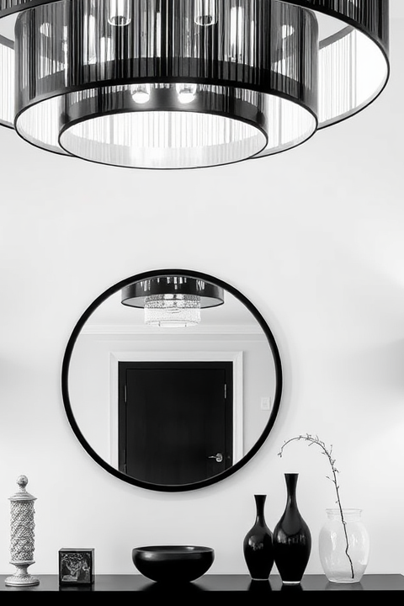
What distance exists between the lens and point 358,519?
3.52 metres

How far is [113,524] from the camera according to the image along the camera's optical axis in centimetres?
377

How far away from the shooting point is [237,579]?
3577 millimetres

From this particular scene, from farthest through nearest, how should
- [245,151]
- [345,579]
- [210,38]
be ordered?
[345,579]
[245,151]
[210,38]

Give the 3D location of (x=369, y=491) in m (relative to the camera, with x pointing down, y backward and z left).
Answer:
(0.75, -3.82, -0.67)

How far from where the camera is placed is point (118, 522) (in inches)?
148

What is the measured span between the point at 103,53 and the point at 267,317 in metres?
2.23

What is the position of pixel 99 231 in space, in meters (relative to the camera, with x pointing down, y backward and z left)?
(-0.28, -3.92, 0.41)

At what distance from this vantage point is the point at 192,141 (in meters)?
2.18

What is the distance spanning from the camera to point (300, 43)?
1891 mm

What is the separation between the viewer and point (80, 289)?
3897mm

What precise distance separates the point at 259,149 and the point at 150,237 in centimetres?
181

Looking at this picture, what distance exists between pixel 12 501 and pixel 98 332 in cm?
78

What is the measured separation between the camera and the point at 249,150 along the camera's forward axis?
7.07 ft

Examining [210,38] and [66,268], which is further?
[66,268]

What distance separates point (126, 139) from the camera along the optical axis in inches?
84.8

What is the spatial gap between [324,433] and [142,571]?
929mm

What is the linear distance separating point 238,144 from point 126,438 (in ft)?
6.19

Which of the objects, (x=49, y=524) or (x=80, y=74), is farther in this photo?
(x=49, y=524)

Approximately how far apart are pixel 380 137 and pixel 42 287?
4.86 ft

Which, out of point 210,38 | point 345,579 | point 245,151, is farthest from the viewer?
point 345,579

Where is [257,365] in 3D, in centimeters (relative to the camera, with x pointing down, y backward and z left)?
(25, -386, -22)

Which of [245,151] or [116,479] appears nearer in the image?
[245,151]
